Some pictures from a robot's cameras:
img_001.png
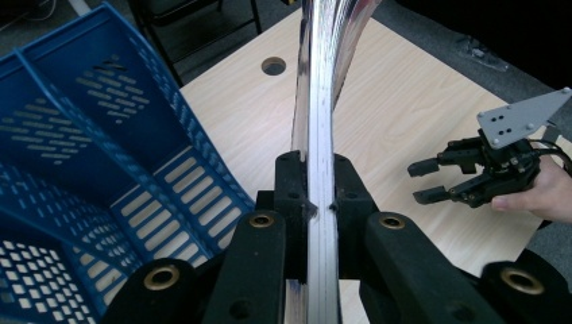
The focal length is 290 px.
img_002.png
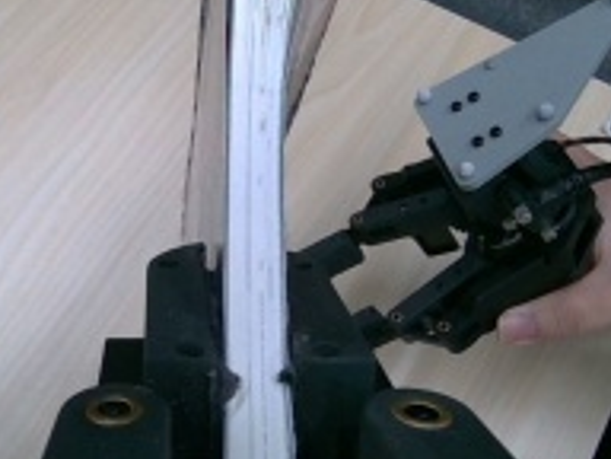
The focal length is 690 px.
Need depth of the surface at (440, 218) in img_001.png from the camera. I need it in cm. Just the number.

45.0

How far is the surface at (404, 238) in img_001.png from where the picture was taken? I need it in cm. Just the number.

6.7

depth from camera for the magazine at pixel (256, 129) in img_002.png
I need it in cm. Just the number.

9.0

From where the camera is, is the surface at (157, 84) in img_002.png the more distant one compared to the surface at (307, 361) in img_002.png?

yes

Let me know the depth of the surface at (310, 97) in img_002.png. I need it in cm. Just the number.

49.9

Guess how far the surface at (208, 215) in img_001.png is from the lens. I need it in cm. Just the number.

45.8

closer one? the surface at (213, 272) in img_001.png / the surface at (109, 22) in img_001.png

surface at (213, 272) in img_001.png

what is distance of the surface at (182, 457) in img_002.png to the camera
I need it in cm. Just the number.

7.9

